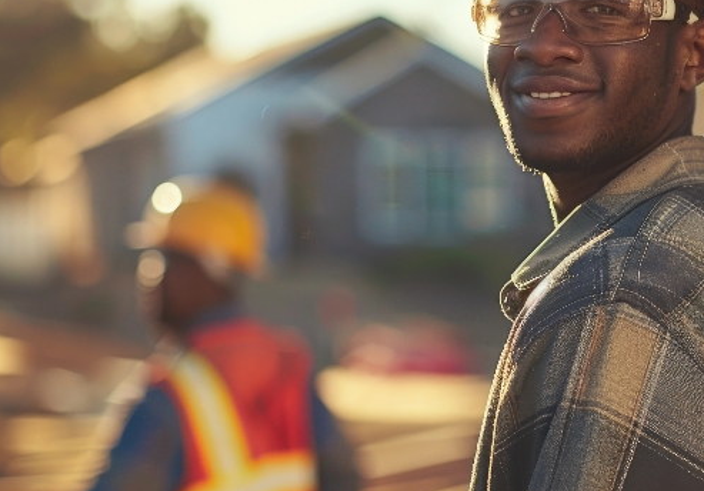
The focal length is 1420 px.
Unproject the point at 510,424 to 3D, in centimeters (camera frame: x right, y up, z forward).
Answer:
(21, -24, 187)

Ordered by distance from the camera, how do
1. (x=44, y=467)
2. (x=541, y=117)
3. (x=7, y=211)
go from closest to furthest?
(x=541, y=117) → (x=44, y=467) → (x=7, y=211)

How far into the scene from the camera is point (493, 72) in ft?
7.54

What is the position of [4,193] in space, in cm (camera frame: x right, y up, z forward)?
(-1406, 213, 5859)

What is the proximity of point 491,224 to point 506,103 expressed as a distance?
31452 millimetres

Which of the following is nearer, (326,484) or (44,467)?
(326,484)

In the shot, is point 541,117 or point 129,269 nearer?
point 541,117

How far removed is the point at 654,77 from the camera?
2.20m

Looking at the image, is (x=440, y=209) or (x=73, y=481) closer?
(x=73, y=481)

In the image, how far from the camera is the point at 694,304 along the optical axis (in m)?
1.83

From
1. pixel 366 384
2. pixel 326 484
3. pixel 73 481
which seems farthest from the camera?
pixel 366 384

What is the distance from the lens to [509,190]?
33.2 metres

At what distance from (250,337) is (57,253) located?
44246 mm

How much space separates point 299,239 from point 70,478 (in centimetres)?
2533

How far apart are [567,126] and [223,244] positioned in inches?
98.0

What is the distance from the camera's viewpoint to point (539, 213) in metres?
32.0

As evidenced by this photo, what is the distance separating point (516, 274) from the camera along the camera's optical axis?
210cm

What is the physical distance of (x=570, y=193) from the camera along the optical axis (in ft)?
7.39

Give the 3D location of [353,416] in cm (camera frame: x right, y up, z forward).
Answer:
(2, -175, 1465)

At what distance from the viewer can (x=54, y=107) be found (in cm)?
7494

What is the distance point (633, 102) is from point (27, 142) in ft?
239

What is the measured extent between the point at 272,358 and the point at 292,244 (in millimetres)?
30309

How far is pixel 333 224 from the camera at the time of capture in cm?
3430
